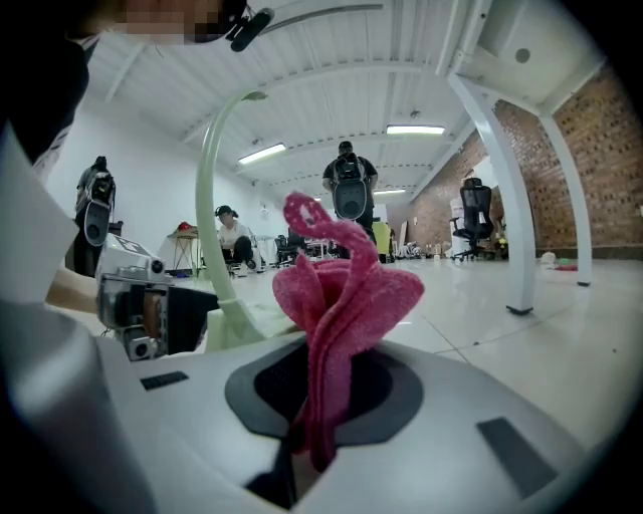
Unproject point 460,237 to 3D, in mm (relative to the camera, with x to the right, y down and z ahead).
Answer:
(2003, -303, 1809)

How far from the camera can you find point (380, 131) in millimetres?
2689

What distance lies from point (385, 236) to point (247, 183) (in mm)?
4393

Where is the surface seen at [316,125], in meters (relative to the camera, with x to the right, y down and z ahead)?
(-0.185, -2.752, 2.575)

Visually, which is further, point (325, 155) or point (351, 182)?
point (325, 155)

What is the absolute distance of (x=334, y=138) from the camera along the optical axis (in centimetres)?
296.7

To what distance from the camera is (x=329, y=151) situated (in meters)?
3.44

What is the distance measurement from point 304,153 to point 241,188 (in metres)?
2.17

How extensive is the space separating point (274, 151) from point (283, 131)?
50.0 cm

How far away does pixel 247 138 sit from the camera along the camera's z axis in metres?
2.64

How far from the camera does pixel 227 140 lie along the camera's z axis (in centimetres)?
252.8

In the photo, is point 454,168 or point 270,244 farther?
point 270,244

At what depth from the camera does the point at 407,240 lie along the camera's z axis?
22.208 feet

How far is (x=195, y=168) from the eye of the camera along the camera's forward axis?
243.2cm

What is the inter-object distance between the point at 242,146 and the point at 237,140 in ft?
0.79

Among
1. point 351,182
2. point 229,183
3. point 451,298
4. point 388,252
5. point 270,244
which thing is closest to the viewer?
point 451,298

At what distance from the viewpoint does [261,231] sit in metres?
4.81

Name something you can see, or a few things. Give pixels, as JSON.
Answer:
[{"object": "cloth", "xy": [346, 311]}, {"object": "brush handle", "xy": [206, 200]}]
